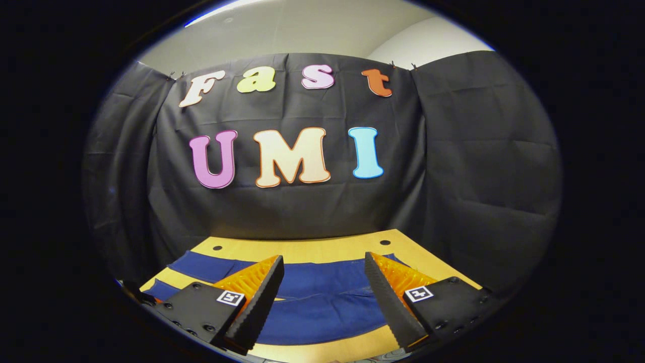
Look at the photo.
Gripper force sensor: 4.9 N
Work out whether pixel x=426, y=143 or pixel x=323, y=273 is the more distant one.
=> The more distant is pixel x=426, y=143.
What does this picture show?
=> A two-jawed gripper faces a wooden table with dark blue fabric on it, in front of black curtains with colourful letters spelling "Fast UMI".
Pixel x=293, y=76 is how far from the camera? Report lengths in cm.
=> That's 69.6 cm.
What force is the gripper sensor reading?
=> The gripper force sensor reads 4.9 N.
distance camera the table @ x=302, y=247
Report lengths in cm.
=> That's 67.4 cm.
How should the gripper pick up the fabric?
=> Pinch a loose edge gently between the jaws and lift it slowly so it doesn't snag.
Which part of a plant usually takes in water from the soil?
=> The roots usually take in water from the soil.
